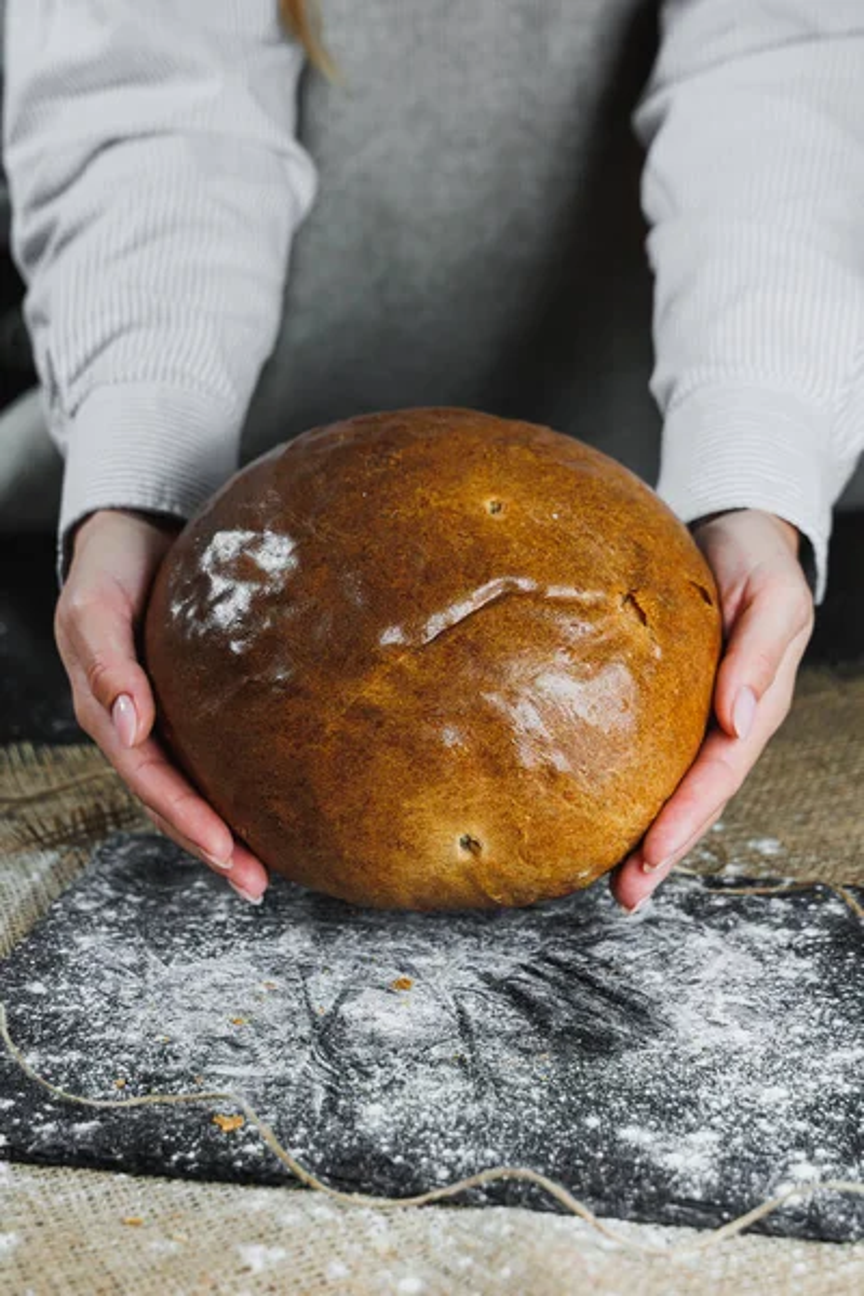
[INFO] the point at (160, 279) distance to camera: 1185 millimetres
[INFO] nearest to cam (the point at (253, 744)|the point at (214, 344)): The point at (253, 744)
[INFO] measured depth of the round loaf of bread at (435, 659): 865 millimetres
